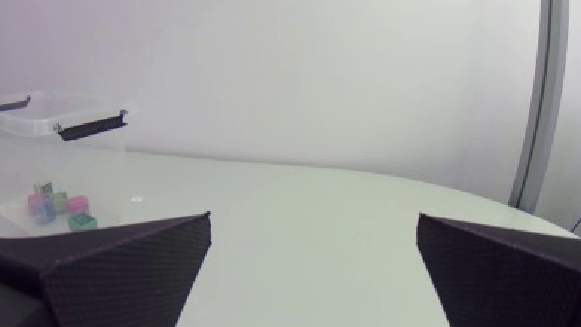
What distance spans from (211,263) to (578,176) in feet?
4.237

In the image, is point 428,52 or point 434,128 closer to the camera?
point 428,52

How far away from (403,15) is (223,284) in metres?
0.697

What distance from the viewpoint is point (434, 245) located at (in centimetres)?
8.9

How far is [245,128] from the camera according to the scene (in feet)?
2.639

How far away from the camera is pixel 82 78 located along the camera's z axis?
2.465ft

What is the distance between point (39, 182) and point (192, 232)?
373 millimetres

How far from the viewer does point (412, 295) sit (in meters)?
0.368

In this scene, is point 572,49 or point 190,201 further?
point 572,49

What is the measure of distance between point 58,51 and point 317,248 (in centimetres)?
82.8

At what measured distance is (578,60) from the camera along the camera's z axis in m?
0.791

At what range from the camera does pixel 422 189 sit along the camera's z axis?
28.14 inches

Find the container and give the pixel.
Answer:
(21,153)

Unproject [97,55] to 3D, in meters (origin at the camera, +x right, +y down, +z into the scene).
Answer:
(-0.502, -0.263, 0.735)

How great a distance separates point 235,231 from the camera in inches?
19.49

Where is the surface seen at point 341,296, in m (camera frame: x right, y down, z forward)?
(0.056, 0.154, 0.366)

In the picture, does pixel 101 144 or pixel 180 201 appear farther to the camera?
pixel 180 201

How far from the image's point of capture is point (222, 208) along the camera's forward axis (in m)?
0.565
